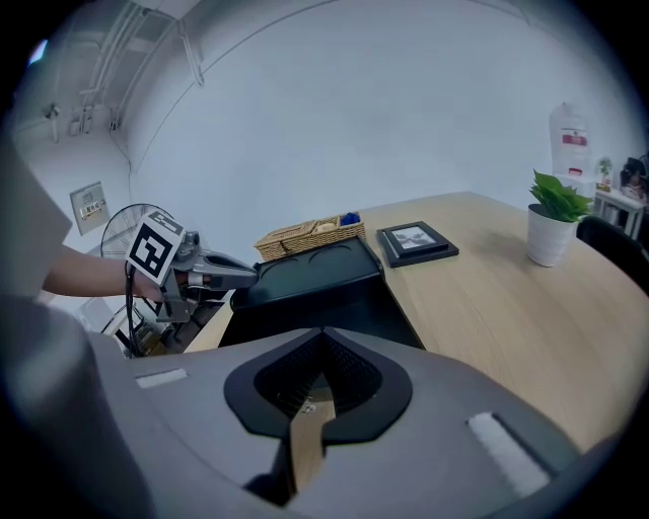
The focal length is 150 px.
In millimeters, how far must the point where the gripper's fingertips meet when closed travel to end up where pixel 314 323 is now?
127

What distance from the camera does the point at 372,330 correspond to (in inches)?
7.64

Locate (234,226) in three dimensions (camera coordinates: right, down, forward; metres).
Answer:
(-0.702, -0.225, 1.071)

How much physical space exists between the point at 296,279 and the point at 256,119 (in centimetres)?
101.0

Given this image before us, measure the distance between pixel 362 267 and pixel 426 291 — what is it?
119 mm

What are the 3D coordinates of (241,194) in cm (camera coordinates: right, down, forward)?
(-57.2, -42.1, 92.9)

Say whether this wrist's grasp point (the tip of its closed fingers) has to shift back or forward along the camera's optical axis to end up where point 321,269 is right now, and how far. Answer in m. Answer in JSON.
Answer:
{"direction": "forward", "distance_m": 0.144}

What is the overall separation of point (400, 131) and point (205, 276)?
93.6cm

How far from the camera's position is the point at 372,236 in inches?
18.43

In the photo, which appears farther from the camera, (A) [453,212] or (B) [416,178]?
(B) [416,178]

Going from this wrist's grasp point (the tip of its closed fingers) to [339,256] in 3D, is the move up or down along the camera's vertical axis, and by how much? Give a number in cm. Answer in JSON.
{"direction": "up", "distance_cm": 5.1}

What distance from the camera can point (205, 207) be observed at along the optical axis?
1036mm

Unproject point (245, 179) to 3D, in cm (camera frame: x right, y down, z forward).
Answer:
(-52.1, -49.5, 87.5)

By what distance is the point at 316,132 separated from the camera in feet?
2.213

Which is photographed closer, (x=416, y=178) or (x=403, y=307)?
(x=403, y=307)

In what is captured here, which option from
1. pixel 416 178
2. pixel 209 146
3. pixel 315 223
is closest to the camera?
pixel 315 223

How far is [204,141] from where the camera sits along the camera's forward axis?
77.5 cm

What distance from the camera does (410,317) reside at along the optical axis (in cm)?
19.4

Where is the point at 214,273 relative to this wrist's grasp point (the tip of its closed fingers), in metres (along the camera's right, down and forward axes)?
(-0.148, -0.029, 0.079)

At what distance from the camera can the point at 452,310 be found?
174 mm

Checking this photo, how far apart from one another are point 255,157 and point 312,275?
93.3 cm

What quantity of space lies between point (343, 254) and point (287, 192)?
0.756 m

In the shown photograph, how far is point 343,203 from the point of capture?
0.840m

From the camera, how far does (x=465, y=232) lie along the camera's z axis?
319mm

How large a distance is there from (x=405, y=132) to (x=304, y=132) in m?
0.517

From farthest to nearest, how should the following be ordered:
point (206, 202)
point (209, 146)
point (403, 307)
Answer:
point (206, 202)
point (209, 146)
point (403, 307)

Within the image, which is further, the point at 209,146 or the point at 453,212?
the point at 209,146
